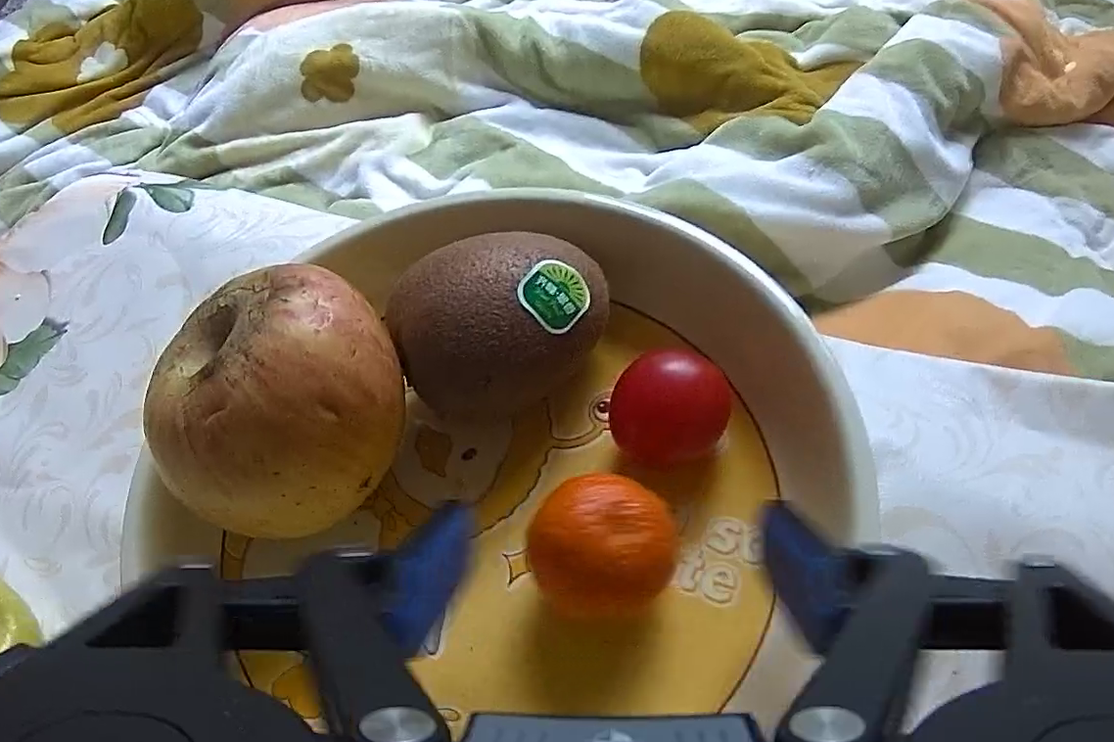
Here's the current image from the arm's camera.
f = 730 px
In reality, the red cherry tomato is 31 millimetres wide.
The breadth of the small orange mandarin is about 34 millimetres.
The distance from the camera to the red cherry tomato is 181 millimetres.
